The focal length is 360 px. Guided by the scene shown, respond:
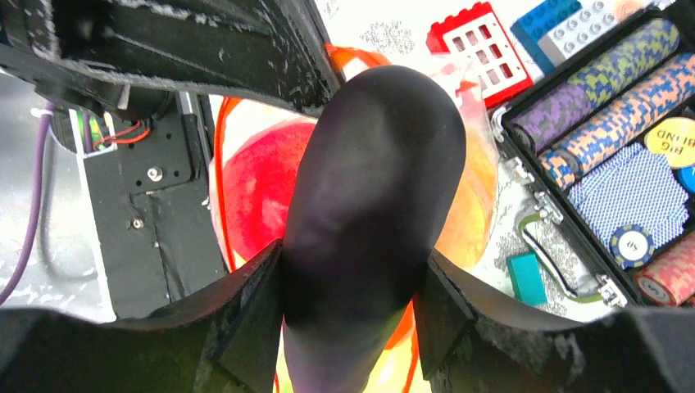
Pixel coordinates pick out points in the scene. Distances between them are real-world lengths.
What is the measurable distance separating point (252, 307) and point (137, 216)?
0.333 m

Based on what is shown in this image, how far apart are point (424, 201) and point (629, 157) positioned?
1.157 feet

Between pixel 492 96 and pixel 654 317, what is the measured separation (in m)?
0.343

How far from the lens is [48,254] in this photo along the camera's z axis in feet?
1.181

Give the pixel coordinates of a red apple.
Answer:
[254, 187]

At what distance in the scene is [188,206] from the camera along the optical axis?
36.3 cm

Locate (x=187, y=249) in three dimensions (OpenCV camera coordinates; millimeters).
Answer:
(-167, 50, 359)

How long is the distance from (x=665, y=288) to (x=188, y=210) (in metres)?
0.456

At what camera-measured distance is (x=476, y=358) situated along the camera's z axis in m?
0.067

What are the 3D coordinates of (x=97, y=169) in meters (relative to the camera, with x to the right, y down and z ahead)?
(-0.265, -0.032, 0.366)

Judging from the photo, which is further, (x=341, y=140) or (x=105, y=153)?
(x=105, y=153)

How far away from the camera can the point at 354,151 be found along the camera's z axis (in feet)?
0.299

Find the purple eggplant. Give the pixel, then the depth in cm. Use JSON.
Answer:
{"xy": [373, 187], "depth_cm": 9.1}

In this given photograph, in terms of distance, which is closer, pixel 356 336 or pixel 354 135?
pixel 354 135

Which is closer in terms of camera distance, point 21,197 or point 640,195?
point 640,195

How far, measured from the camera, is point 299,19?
0.095 m

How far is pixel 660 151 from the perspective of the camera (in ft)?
1.127

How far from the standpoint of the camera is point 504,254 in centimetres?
36.0

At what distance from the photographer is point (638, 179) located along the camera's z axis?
336 millimetres
